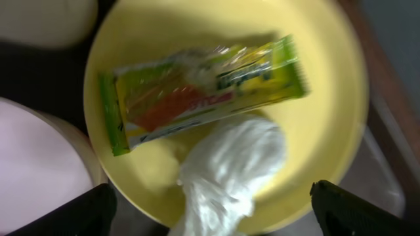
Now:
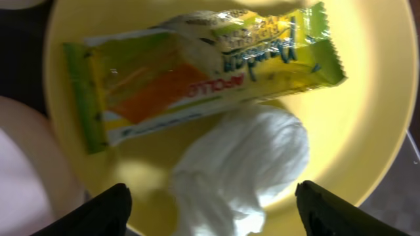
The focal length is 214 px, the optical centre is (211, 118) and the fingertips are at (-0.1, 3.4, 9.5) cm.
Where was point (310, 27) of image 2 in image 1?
[281, 54]
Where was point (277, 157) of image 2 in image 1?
[262, 155]
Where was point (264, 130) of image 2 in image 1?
[250, 133]
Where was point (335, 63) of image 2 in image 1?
[300, 80]
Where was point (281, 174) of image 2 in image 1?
[266, 168]
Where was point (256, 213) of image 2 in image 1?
[246, 199]
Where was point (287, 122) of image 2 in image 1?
[267, 127]
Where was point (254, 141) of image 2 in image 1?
[243, 142]
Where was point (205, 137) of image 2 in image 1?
[206, 140]
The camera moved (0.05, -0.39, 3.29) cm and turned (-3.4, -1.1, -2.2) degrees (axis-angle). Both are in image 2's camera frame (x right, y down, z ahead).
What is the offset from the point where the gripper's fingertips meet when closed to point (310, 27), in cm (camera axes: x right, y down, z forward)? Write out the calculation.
In image 1: (281, 54)
Lens distortion: small, but the parallax is too slight for a reliable depth
Estimated depth ≈ 10.8 cm
Right of the camera = (x - centre x) × depth / focal length = (310 - 211) × 10.8 / 214 = 5.0 cm
Down from the camera = (y - centre y) × depth / focal length = (27 - 118) × 10.8 / 214 = -4.6 cm
Offset = (right, down, depth) - fingertips = (5.0, -4.6, 10.8) - (-0.1, 3.4, 9.5) = (5.1, -8.0, 1.3) cm
Would closing now pinch that exact spot? no
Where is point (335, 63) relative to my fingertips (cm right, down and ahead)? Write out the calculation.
In image 1: (300, 80)
Lens distortion: small
Corrected for the turn = (300, 80) rotated by (3.4, 1.1, 2.2) degrees = (308, 70)
Shift in x = 308 - 335 = -27 px
Pixels from centre = 308 - 211 = 97 px
Depth = (focal length × move right - pixels from centre × move ahead) / shift = (214 × 0.05 - 97 × 3.29) / (-27) = (10.7 - 319.13) / (-27) = -308.43 / (-27) = 11.4 cm
Right of the camera = (x - centre x) × depth / focal length = (335 - 211) × 11.4 / 214 = 6.6 cm
Down from the camera = (y - centre y) × depth / focal length = (63 - 118) × 11.4 / 214 = -2.9 cm
Offset = (right, down, depth) - fingertips = (6.6, -2.9, 11.4) - (-0.1, 3.4, 9.5) = (6.7, -6.3, 1.9) cm
Would closing now pinch that exact spot? no
